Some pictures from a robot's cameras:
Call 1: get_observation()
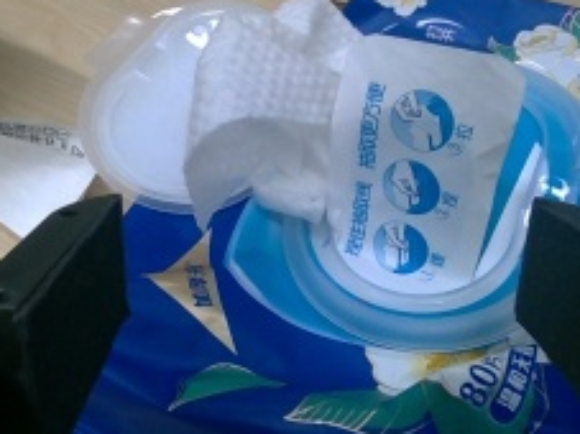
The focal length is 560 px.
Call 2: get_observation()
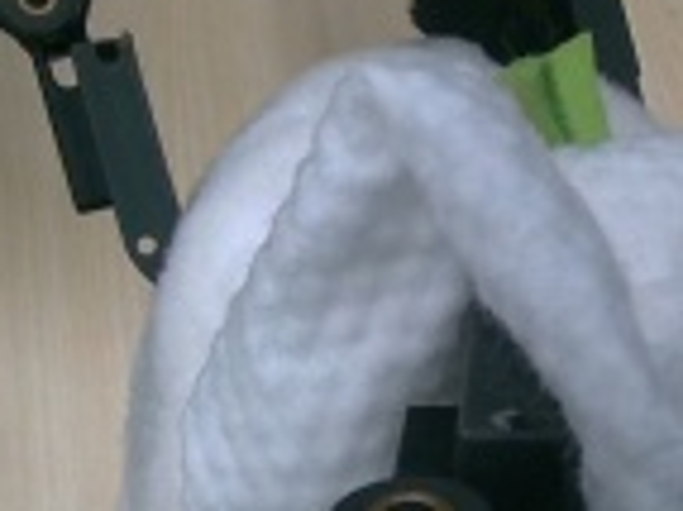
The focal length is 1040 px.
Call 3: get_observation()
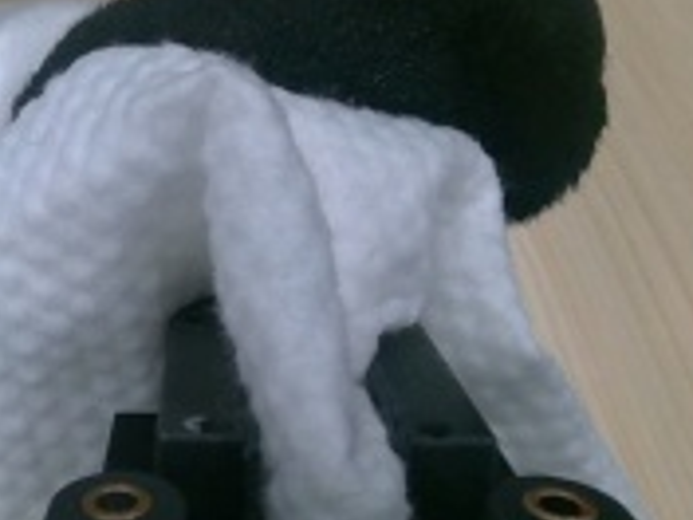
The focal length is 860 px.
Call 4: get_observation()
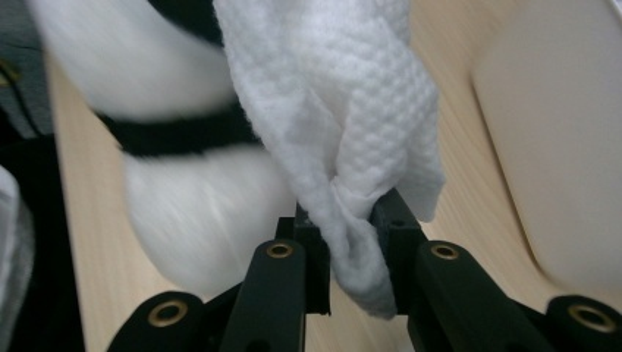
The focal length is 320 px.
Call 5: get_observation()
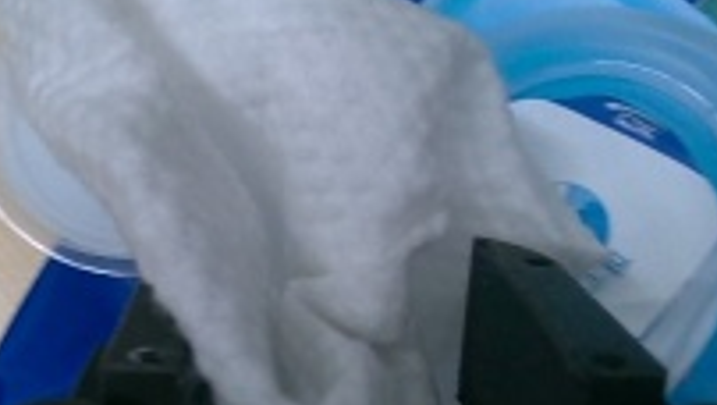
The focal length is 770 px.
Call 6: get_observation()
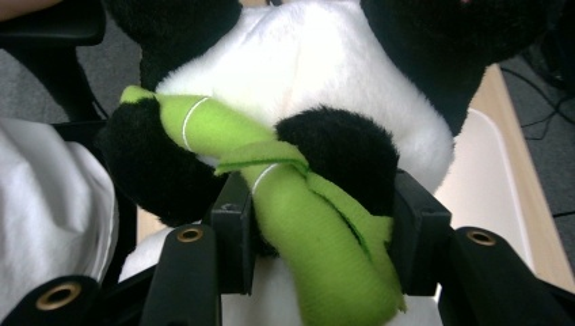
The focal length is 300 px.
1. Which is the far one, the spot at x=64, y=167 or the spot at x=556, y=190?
The spot at x=556, y=190
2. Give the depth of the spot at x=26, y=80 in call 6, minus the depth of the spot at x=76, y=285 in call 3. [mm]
963 millimeters
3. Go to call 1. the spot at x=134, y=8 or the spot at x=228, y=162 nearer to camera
The spot at x=228, y=162
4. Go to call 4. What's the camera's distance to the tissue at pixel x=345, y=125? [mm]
83 millimeters
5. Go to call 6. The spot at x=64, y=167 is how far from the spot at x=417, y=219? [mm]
493 millimeters
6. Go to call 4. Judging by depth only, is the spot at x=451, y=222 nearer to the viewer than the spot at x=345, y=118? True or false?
False
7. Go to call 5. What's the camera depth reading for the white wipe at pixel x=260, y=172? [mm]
90 millimeters
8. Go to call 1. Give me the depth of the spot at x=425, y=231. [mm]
141 millimeters
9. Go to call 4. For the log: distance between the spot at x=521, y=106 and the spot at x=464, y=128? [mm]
60 millimeters
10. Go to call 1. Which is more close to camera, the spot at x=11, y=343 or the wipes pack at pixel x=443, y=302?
The spot at x=11, y=343
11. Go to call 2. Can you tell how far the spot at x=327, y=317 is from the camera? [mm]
91 millimeters
